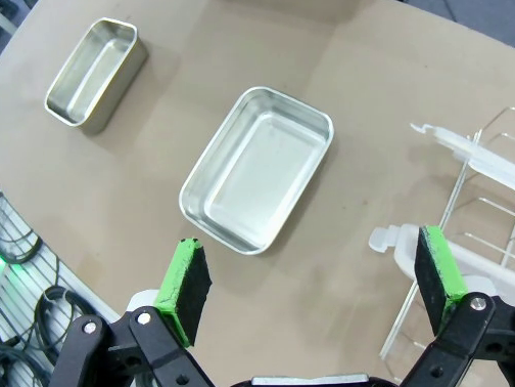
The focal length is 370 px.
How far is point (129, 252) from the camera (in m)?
0.47
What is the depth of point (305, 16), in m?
0.54
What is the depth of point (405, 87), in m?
0.48
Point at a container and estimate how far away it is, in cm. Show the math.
Position in the image: (239, 194)
Endpoints: (213, 237), (295, 100)
Span in the image = √((295 − 213)² + (237 − 100)²) = 160 px
Real span ≈ 19.7 cm
Distance = focal length × real span / span in the image = 370 × 19.7 / 160 = 45.6 cm
